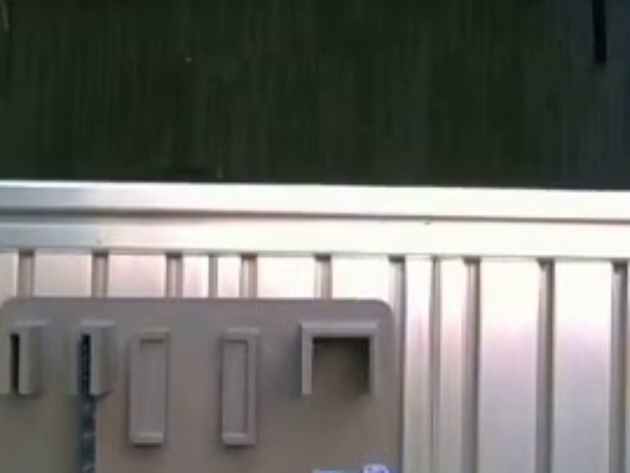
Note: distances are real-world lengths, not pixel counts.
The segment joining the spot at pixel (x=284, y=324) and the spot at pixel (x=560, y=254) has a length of 15.2cm.
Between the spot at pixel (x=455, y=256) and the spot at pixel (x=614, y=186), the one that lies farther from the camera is the spot at pixel (x=614, y=186).
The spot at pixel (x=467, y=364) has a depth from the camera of 49.2cm.
